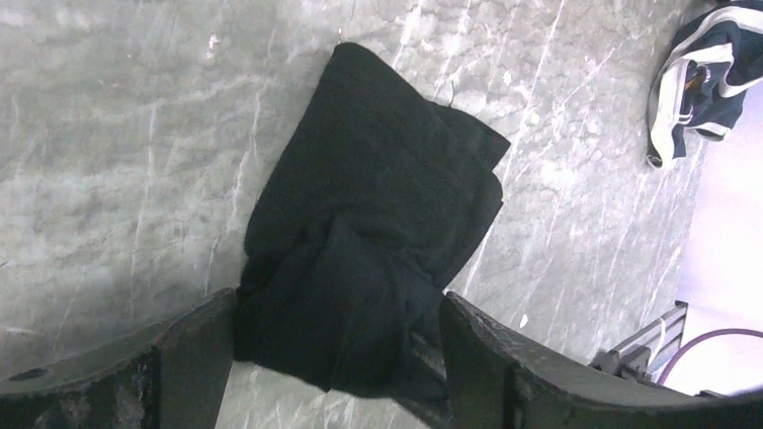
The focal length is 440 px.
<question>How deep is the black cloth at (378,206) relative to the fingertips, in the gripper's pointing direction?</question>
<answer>1.7 inches</answer>
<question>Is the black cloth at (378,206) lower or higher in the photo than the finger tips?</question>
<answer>Higher</answer>
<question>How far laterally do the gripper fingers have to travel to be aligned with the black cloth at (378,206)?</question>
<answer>Right: 0.7 inches</answer>
